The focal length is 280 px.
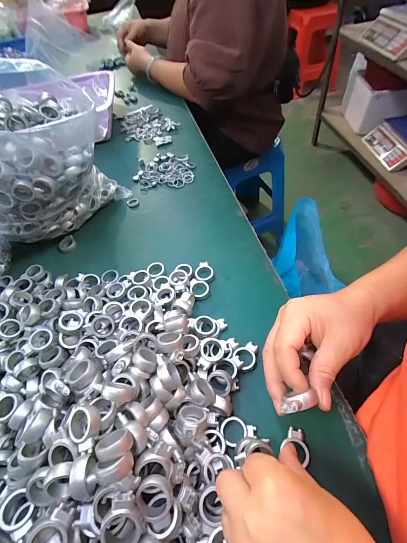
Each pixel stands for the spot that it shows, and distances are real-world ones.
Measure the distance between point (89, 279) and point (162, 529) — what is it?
31.2cm

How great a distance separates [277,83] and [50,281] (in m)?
0.741

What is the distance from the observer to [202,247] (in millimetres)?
450

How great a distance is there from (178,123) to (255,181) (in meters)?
0.792

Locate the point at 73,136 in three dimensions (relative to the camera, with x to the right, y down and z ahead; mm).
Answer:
(-177, -184, 387)

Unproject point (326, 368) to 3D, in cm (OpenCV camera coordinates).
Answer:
(10.0, 7.9, 23.1)

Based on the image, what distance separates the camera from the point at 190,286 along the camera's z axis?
0.389 meters

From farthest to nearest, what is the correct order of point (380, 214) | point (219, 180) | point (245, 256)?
point (380, 214), point (219, 180), point (245, 256)

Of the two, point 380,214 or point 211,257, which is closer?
point 211,257

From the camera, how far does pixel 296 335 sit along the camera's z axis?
231 millimetres

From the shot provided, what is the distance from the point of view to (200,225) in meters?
0.483

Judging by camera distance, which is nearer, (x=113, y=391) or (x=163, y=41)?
(x=113, y=391)

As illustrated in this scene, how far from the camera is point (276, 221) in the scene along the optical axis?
3.980 feet

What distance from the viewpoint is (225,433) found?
10.84 inches

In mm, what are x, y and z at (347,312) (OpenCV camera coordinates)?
(124, 36, 244)

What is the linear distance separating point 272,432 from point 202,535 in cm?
10.2

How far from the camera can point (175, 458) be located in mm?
233

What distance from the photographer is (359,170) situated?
1.367 m

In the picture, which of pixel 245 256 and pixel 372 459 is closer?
pixel 372 459

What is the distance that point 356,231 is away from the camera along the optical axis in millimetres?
1250

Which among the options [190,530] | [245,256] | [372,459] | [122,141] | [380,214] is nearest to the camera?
[190,530]

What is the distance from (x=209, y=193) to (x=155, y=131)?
0.871ft

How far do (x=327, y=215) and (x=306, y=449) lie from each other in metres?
1.327
